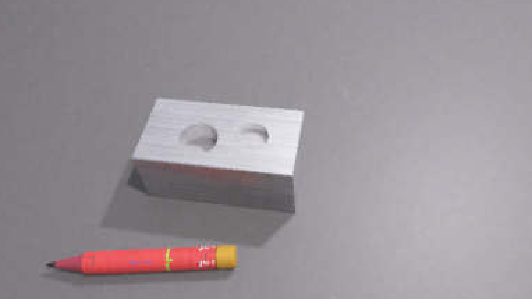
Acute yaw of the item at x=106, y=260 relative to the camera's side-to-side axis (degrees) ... 0
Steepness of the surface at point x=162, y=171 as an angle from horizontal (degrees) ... 90
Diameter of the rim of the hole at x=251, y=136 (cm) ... 1.9
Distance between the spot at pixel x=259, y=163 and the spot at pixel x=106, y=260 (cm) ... 9.5
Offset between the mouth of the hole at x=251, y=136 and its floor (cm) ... 0.5
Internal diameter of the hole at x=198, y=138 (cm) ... 2.2
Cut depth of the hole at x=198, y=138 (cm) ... 1.3
